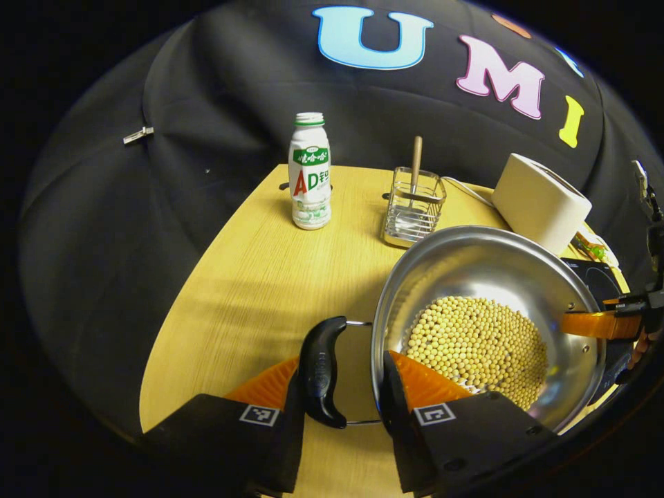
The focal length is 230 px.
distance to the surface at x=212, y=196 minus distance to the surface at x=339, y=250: 12.0 inches
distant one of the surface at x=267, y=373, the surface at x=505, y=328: the surface at x=505, y=328
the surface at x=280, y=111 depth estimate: 19.1 inches
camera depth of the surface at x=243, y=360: 7.3 inches
